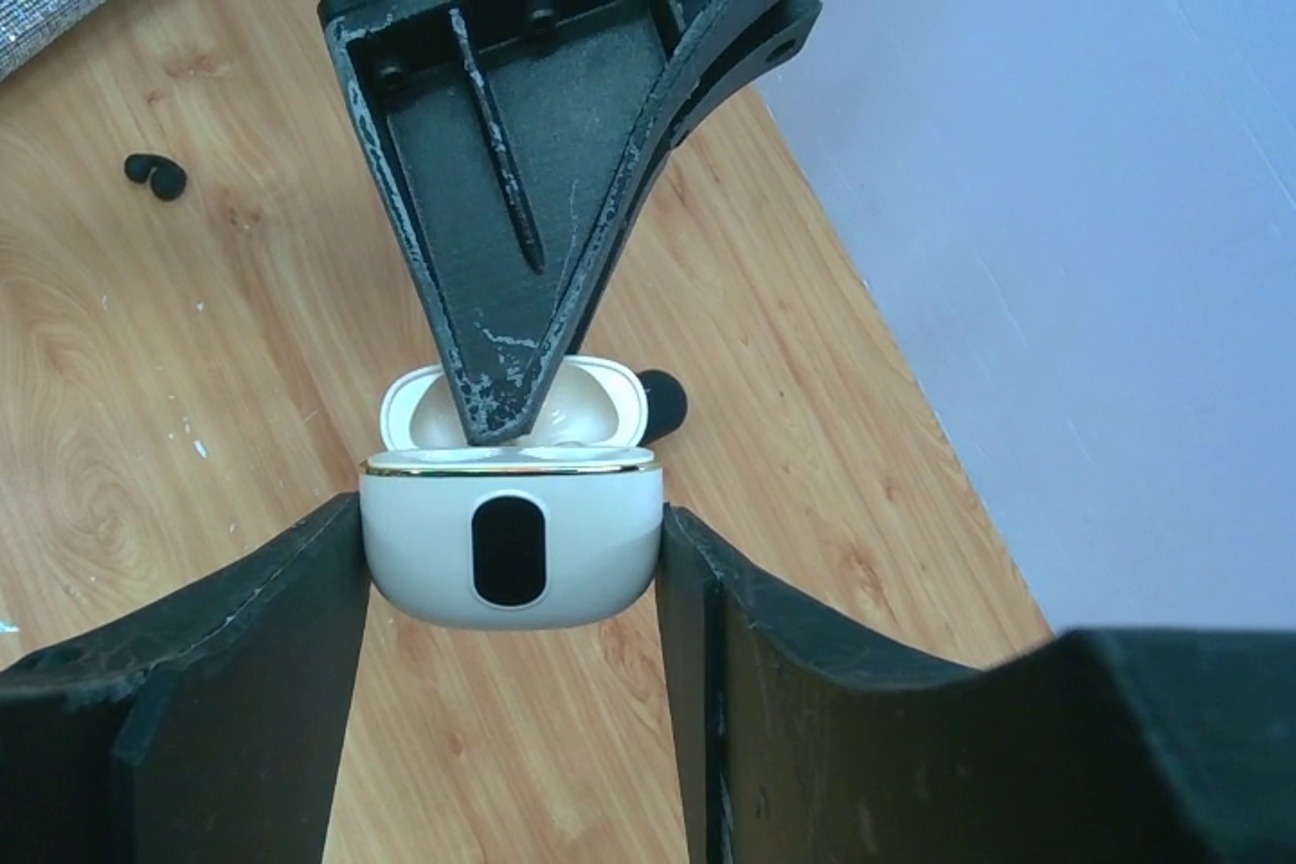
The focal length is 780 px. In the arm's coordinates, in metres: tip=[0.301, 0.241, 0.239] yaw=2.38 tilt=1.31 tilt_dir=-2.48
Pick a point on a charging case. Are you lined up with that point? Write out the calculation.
Charging case: pixel (562, 567)
Spot straight below the gripper: (512, 520)
Error right in the image ~ 0.000 m
Error up in the image ~ -0.013 m
Image right, in the arm's axes = (cos(yaw), sin(yaw)) = (cos(2.38), sin(2.38)) = (-0.724, 0.690)
Image up, in the arm's axes = (-sin(yaw), cos(yaw)) = (-0.690, -0.724)
Move = error right * image right + error up * image up = 0.000 * (-0.724, 0.690) + (-0.013) * (-0.690, -0.724) = (0.009, 0.009) m
Target = tip + move = (0.301, 0.241) + (0.009, 0.009) = (0.310, 0.250) m
Distance to move = sqrt(0.009**2 + 0.009**2) = 0.013 m
Lined up (within 0.02 m)? 0.013 < 0.02, so yes
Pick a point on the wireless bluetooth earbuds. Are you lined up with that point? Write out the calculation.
Wireless bluetooth earbuds: pixel (155, 175)
Spot straight below the gripper: (512, 520)
Error right in the image ~ -0.093 m
Error up in the image ~ 0.212 m
Image right, in the arm's axes = (cos(yaw), sin(yaw)) = (cos(2.38), sin(2.38)) = (-0.724, 0.690)
Image up, in the arm's axes = (-sin(yaw), cos(yaw)) = (-0.690, -0.724)
Move = error right * image right + error up * image up = -0.093 * (-0.724, 0.690) + 0.212 * (-0.690, -0.724) = (-0.079, -0.218) m
Target = tip + move = (0.301, 0.241) + (-0.079, -0.218) = (0.222, 0.023) m
Distance to move = sqrt((-0.079)**2 + (-0.218)**2) = 0.232 m
Lined up (within 0.02 m)? 0.232 >= 0.02, so no
